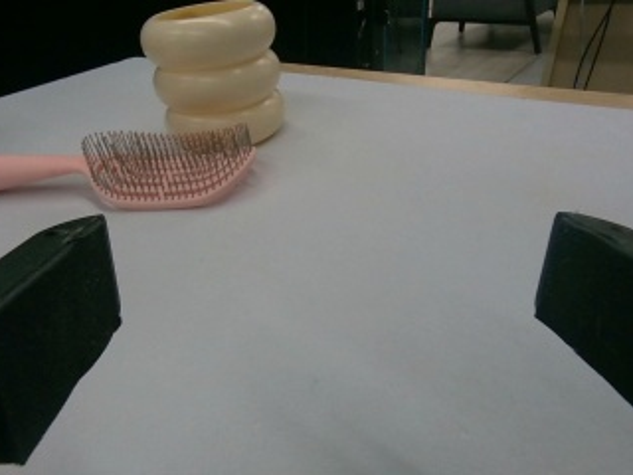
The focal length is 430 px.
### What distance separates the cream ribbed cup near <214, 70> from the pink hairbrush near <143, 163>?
approximately 0.084m

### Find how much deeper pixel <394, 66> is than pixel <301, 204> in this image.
approximately 1.641m

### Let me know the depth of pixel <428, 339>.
approximately 0.173m

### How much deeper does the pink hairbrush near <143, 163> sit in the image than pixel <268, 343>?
approximately 0.120m

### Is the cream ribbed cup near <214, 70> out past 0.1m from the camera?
yes

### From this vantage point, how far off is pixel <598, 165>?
approximately 0.273m

